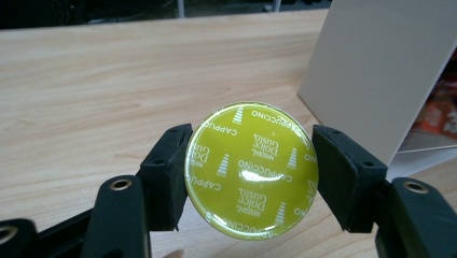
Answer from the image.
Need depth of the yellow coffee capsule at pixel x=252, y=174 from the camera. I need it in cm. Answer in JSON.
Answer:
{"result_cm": 8.6}
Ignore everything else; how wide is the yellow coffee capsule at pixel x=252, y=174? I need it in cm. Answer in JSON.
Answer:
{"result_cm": 4.9}
